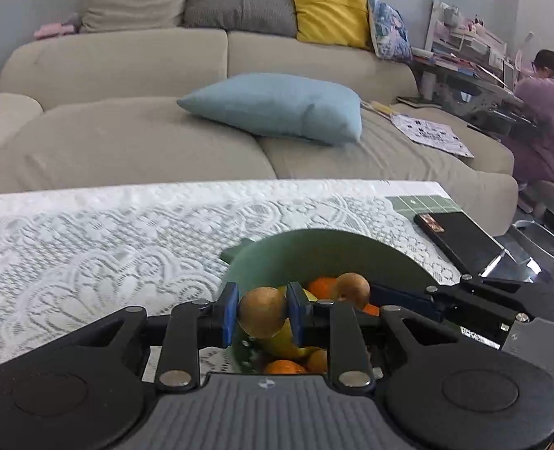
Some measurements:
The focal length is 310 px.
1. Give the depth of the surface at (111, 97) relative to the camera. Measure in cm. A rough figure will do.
about 94 centimeters
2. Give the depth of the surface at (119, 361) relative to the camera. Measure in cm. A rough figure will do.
about 6 centimeters
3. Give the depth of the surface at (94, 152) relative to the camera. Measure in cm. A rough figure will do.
about 53 centimeters
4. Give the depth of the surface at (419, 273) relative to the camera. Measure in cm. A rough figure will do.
about 26 centimeters
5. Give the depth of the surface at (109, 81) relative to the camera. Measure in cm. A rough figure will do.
about 92 centimeters
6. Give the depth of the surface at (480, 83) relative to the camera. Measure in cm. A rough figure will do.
about 102 centimeters
